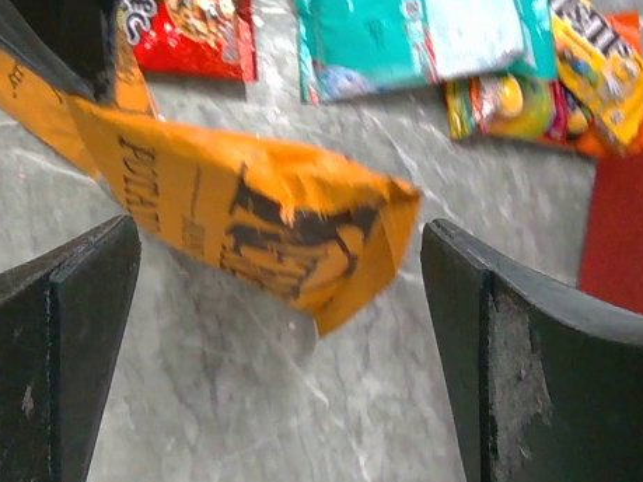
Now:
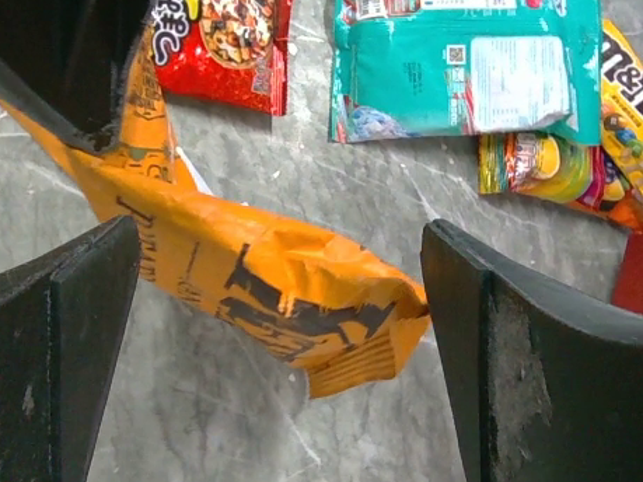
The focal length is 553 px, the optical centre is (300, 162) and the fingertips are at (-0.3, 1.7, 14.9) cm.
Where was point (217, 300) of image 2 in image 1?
[222, 232]
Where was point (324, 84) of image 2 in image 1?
[291, 51]
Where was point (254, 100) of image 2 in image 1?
[226, 69]
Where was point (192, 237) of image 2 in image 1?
[193, 164]
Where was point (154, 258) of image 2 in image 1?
[157, 203]
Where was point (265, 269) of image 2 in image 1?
[264, 185]
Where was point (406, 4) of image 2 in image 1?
out of view
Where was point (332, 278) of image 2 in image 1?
[325, 184]
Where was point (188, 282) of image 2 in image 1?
[192, 221]
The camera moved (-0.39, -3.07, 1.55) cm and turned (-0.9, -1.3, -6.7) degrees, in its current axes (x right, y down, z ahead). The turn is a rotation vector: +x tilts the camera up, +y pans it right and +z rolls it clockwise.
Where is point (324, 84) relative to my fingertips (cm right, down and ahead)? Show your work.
In image 1: (291, 51)
Lens distortion: small
With the camera's turn undone = (291, 51) rotated by (0.9, 1.3, 6.7) degrees = (317, 42)
Shift in y = 42 - 84 = -42 px
Pixels from centre = 42 - 162 = -120 px
Depth = (focal length × move down - pixels from centre × move ahead) / shift = (553 × (-3.07) - (-120) × 1.55) / (-42) = (-1697.71 - (-186)) / (-42) = -1511.71 / (-42) = 36.0 cm
Right of the camera = (x - centre x) × depth / focal length = (324 - 300) × 36.0 / 553 = 1.6 cm
Down from the camera = (y - centre y) × depth / focal length = (84 - 162) × 36.0 / 553 = -5.1 cm
From the fingertips = (right, down, depth) - fingertips = (1.6, -5.1, 36.0) - (-0.3, 1.7, 14.9) = (1.9, -6.8, 21.1) cm
Would the fingertips close on that exact spot? no
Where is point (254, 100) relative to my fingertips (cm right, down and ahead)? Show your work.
In image 1: (226, 69)
Lens distortion: small
With the camera's turn undone = (226, 69) rotated by (0.9, 1.3, 6.7) degrees = (250, 53)
Shift in y = 53 - 100 = -47 px
Pixels from centre = 53 - 162 = -109 px
Depth = (focal length × move down - pixels from centre × move ahead) / shift = (553 × (-3.07) - (-109) × 1.55) / (-47) = (-1697.71 - (-168.95)) / (-47) = -1528.76 / (-47) = 32.5 cm
Right of the camera = (x - centre x) × depth / focal length = (254 - 300) × 32.5 / 553 = -2.7 cm
Down from the camera = (y - centre y) × depth / focal length = (100 - 162) × 32.5 / 553 = -3.6 cm
From the fingertips = (right, down, depth) - fingertips = (-2.7, -3.6, 32.5) - (-0.3, 1.7, 14.9) = (-2.4, -5.3, 17.6) cm
Would the fingertips close on that exact spot? no
